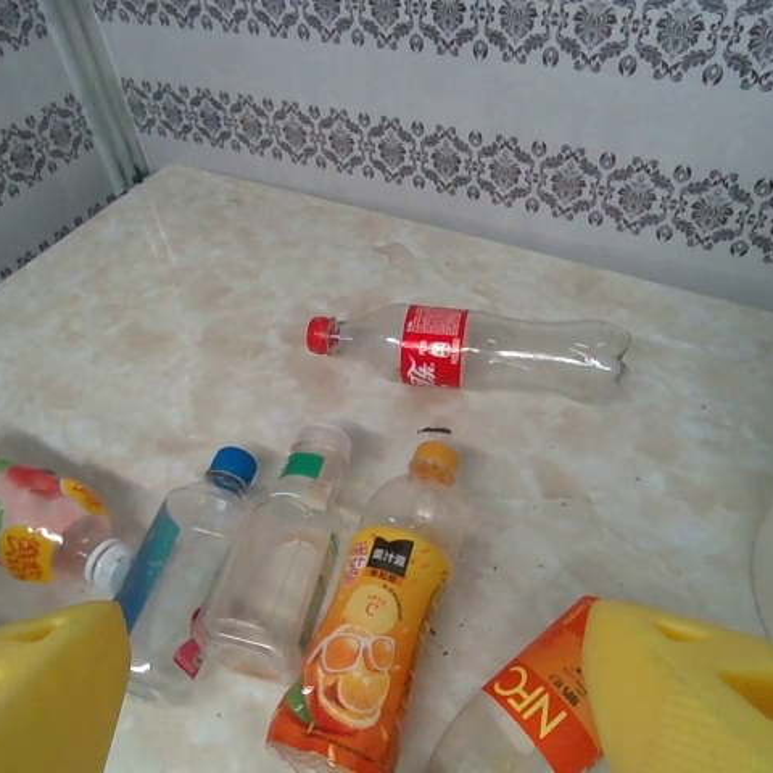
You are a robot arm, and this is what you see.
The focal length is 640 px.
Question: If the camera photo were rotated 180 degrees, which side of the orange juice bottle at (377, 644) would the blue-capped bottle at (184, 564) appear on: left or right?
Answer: right

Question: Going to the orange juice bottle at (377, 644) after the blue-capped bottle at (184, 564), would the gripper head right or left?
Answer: right

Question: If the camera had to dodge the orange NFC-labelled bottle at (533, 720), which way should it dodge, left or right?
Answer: left

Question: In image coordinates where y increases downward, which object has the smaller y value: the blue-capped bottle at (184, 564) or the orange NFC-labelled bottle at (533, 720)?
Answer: the blue-capped bottle

